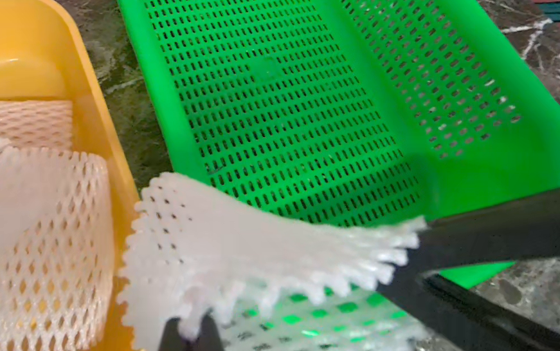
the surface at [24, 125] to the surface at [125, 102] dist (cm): 8.2
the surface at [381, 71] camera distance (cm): 41.2
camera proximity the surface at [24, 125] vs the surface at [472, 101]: surface at [24, 125]
